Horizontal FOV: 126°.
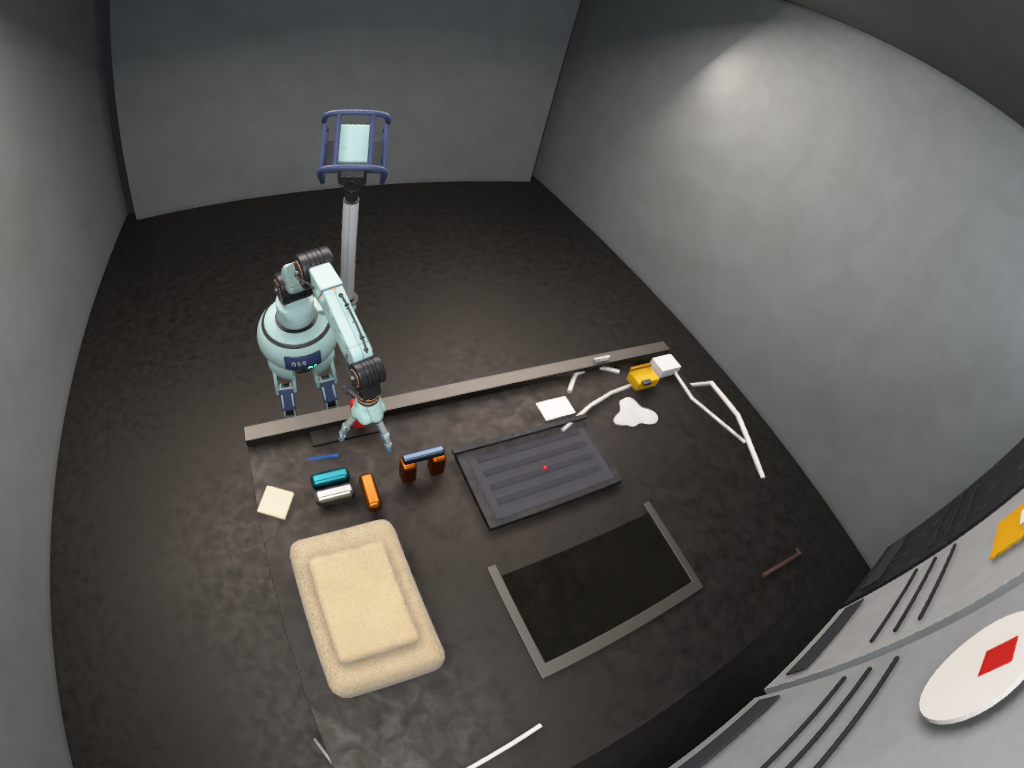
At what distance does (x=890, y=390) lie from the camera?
226.3 centimetres

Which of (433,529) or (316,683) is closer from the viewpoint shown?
(316,683)

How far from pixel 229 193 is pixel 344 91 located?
4.838ft

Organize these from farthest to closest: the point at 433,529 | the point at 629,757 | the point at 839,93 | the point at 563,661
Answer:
the point at 839,93 > the point at 629,757 > the point at 433,529 > the point at 563,661

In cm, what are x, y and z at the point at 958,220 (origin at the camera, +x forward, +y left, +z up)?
(163.0, -250.8, 91.8)

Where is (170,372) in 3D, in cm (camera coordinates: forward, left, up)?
(234.2, 211.6, 7.1)

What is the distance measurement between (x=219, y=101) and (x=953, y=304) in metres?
5.602

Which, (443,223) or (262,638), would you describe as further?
(443,223)

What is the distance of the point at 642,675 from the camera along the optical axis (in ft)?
3.880

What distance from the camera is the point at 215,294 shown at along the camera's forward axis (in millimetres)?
2865

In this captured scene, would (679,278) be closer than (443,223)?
Yes

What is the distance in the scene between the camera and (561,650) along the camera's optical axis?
119.3 cm

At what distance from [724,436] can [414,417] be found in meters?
1.355

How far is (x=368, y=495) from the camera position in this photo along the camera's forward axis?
4.467 feet

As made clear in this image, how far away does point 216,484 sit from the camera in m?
1.991

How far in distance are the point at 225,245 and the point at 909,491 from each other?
542.1 cm

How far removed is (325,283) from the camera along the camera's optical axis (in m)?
1.094

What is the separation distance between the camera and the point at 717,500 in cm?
169.8

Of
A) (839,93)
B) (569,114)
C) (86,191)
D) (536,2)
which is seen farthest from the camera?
(569,114)

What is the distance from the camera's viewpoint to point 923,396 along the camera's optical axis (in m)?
2.053

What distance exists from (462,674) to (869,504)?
115.72 inches

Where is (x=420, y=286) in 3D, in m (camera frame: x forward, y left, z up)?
(3.380, 0.684, 0.729)

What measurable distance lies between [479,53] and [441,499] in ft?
13.957
